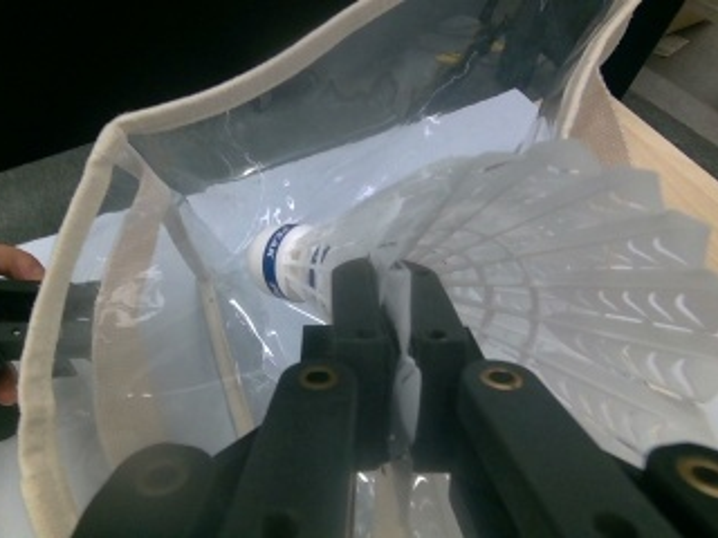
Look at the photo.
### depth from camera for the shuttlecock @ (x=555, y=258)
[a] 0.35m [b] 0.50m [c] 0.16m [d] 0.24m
c

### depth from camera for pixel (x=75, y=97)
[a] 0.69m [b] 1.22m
b

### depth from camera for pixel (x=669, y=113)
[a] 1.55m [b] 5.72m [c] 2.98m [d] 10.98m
a

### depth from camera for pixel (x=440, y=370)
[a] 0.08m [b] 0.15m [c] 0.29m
a

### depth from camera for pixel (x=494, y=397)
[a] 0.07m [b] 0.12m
a

